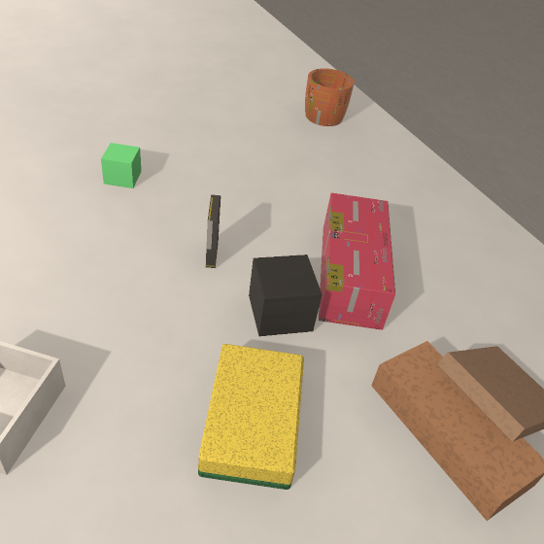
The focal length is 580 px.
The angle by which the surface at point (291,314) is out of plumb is 0°.
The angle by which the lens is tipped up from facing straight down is 47°.
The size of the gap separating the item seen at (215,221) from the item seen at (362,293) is 9.2 cm.
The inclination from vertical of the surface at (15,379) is 90°.
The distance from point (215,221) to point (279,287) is 8.1 cm.
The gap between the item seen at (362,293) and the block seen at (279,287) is 0.7 cm.
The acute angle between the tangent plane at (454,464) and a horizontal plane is 90°.
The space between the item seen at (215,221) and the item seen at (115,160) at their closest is 10.6 cm.
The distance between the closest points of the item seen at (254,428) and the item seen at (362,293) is 5.7 cm.
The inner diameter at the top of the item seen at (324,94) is 4.7 cm.
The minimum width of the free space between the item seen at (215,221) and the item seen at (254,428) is 10.1 cm.
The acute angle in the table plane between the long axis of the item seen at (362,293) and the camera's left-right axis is 84°.
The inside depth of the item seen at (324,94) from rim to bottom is 4.4 cm.
